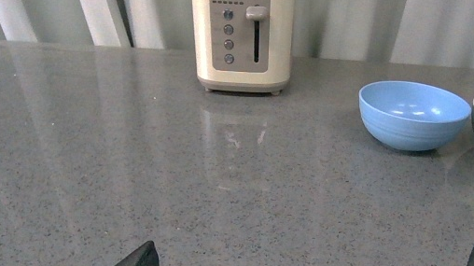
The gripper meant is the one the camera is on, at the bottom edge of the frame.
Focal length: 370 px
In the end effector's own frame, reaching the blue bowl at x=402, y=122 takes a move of 0.13 m to the right, 0.08 m down and 0.30 m forward.
